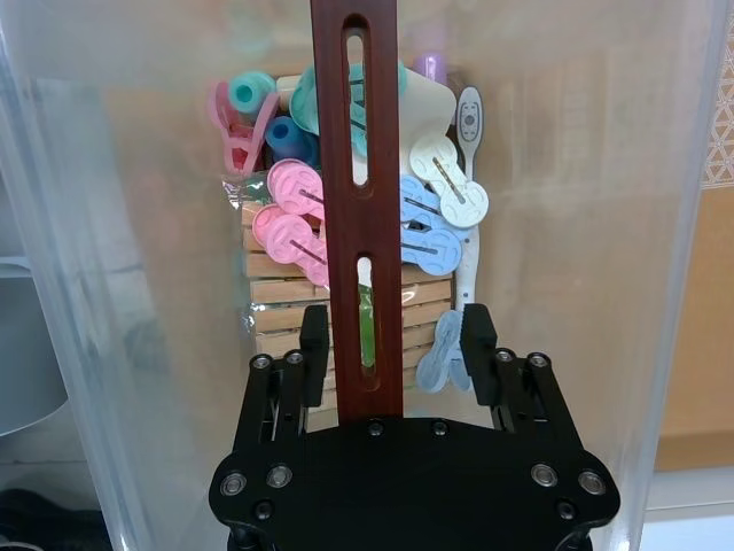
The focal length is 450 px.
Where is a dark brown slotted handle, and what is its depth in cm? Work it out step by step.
Position in the image: (362, 217)
Opposite edges: (326, 211), (398, 209)
Apparent size = √((398 - 326)² + (211 - 209)²) = 72 px
True size ≈ 1.9 cm
Depth = focal length × true size / apparent size = 450 × 1.9 / 72 = 11.9 cm
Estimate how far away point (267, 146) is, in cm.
24.1
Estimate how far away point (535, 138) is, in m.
0.271
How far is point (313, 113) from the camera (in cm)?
22.2
